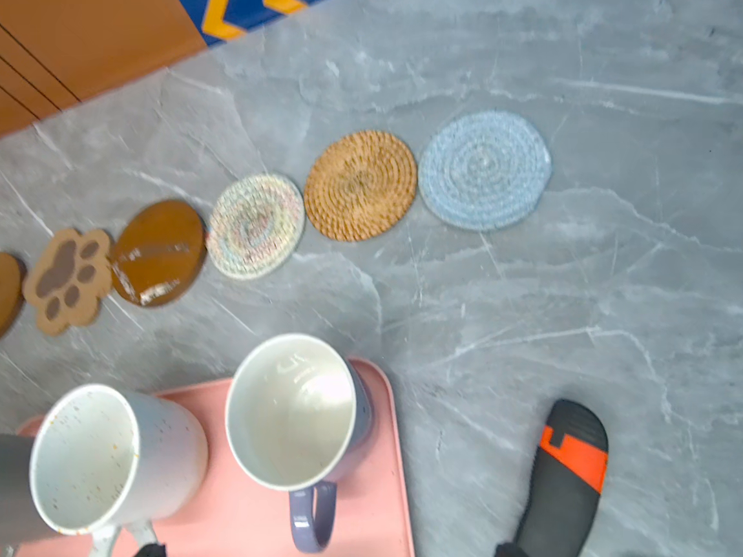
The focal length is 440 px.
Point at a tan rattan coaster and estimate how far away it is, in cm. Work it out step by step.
Location: (361, 179)
Endpoints: (312, 222), (409, 150)
Apparent size = sqrt((409 - 312)^2 + (222 - 150)^2) = 121 px
True size: about 10.6 cm
Depth = focal length * true size / apparent size = 440 * 10.6 / 121 = 38.5 cm
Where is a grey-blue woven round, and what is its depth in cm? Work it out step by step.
Location: (486, 163)
Endpoints: (422, 195), (546, 147)
Apparent size = sqrt((546 - 422)^2 + (195 - 147)^2) = 133 px
True size: about 10.4 cm
Depth = focal length * true size / apparent size = 440 * 10.4 / 133 = 34.4 cm
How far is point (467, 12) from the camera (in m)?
0.423
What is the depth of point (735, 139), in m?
0.315
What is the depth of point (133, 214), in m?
0.482
